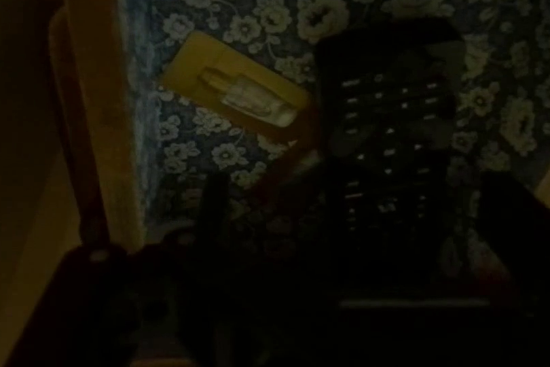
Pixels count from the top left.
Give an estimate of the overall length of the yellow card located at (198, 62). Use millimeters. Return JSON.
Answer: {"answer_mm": 71}
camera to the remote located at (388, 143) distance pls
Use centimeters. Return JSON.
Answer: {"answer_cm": 20.4}
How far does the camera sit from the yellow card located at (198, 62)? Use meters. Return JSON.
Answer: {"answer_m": 0.200}
